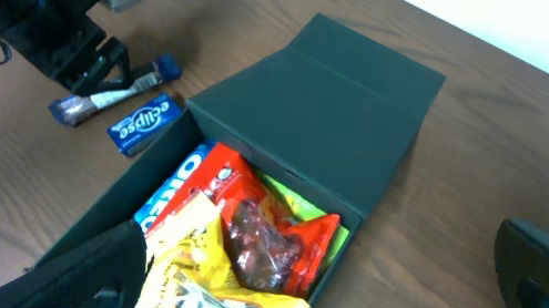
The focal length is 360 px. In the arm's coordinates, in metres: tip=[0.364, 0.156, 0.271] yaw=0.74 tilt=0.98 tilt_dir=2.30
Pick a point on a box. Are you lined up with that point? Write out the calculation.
Box: at (319, 112)
Where the gripper would land if it went straight down: (311, 306)
Error right in the picture ≈ 0.007 m
Error up in the picture ≈ 0.194 m
Picture right, in the arm's axes = (cos(yaw), sin(yaw)) = (cos(0.74), sin(0.74)) = (0.738, 0.674)
Picture up, in the arm's axes = (-sin(yaw), cos(yaw)) = (-0.674, 0.738)
Move = error right × picture right + error up × picture up = 0.007 × (0.738, 0.674) + 0.194 × (-0.674, 0.738) = (-0.126, 0.148) m
Target = tip + move = (0.364, 0.156) + (-0.126, 0.148) = (0.238, 0.304) m
Distance to move = √((-0.126)² + 0.148²) = 0.194 m
Lined up (within 0.02 m)? 0.194 ≥ 0.02, so no
